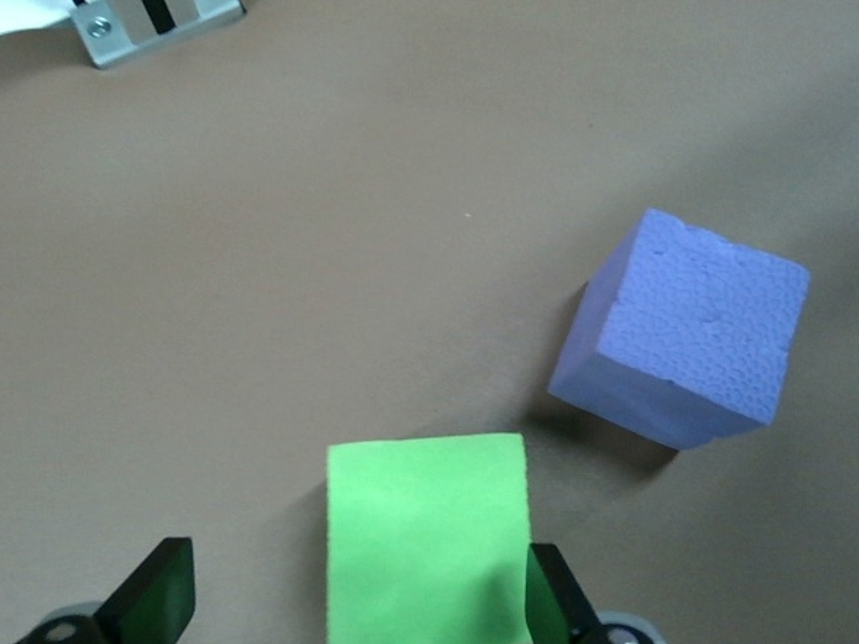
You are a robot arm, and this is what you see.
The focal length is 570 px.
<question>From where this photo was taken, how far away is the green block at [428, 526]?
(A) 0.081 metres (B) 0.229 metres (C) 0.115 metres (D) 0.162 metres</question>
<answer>D</answer>
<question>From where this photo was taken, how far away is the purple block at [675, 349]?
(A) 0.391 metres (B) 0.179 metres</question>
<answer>B</answer>
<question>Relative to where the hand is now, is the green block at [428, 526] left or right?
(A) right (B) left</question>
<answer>A</answer>
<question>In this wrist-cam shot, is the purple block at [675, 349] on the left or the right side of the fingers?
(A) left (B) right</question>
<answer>B</answer>
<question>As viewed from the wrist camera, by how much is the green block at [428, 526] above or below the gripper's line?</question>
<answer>Up by 0.014 metres.</answer>
